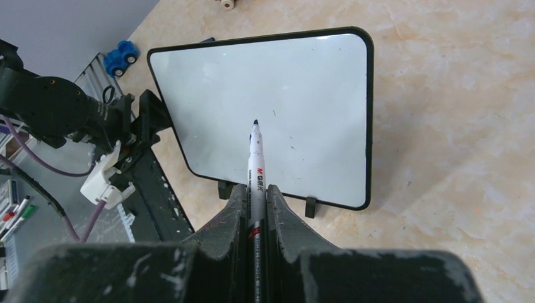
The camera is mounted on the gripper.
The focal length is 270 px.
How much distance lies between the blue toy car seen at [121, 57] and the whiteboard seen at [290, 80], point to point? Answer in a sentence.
The Euclidean distance from the blue toy car seen at [121, 57] to the whiteboard seen at [290, 80] measures 56.5 cm.
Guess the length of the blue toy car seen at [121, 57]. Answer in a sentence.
The true length of the blue toy car seen at [121, 57], not its pixel size, is 9.6 cm.
